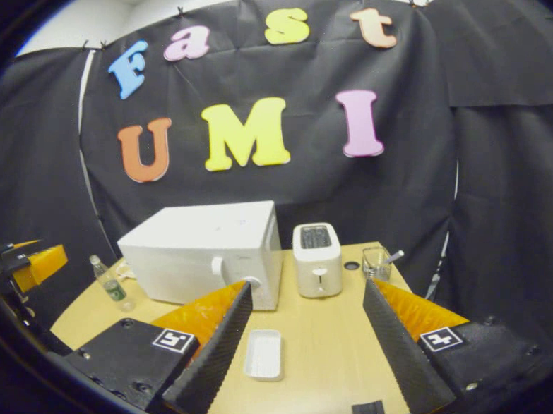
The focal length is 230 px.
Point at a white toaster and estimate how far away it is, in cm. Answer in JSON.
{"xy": [316, 259], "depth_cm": 53.0}
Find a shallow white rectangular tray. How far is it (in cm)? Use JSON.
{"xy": [263, 354], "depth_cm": 36.5}
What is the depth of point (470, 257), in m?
0.78
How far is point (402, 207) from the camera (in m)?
0.91
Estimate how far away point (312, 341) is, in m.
0.41
